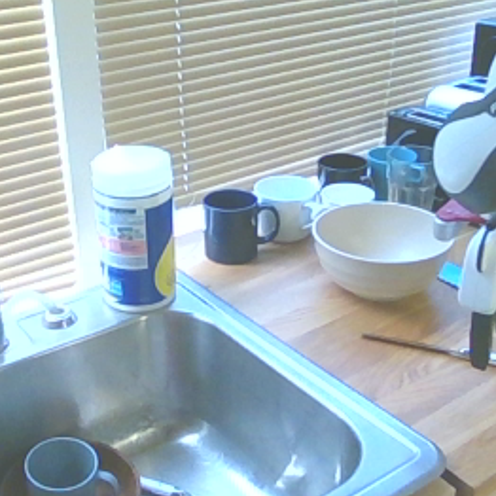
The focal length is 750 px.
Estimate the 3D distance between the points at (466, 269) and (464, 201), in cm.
11.9
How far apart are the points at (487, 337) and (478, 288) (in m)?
0.090
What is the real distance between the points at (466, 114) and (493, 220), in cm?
15.3
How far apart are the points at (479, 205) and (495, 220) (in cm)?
11.1
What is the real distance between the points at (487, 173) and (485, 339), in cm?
26.0
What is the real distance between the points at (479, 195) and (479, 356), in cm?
26.1
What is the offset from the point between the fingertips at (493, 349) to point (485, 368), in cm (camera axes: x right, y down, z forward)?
-2.6, 1.3, -4.0
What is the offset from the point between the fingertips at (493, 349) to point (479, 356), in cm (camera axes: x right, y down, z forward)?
-3.4, 0.0, -4.2
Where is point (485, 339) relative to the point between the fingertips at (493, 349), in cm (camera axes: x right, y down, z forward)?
-3.4, -2.1, -5.8
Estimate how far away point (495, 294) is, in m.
0.736
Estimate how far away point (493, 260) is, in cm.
72.5
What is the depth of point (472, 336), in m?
0.808
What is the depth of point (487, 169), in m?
0.616
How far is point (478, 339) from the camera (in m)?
0.806
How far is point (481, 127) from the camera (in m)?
0.617
